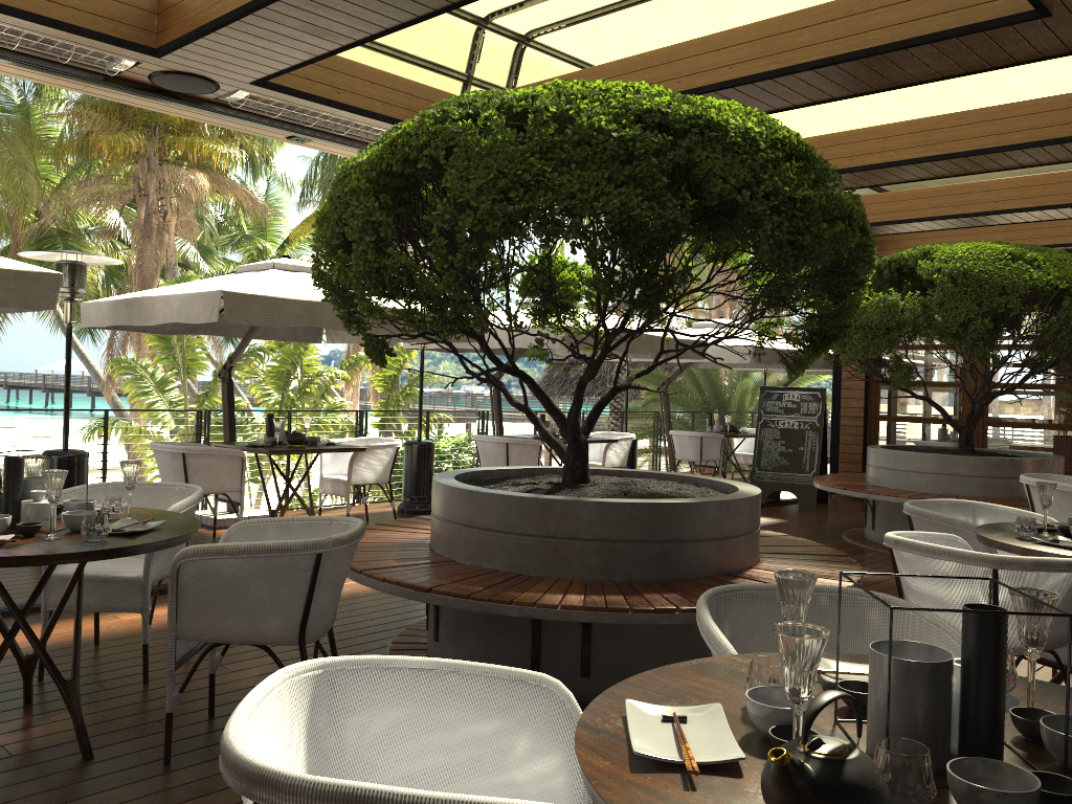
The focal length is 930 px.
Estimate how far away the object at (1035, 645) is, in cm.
167.1
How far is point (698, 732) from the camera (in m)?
1.47
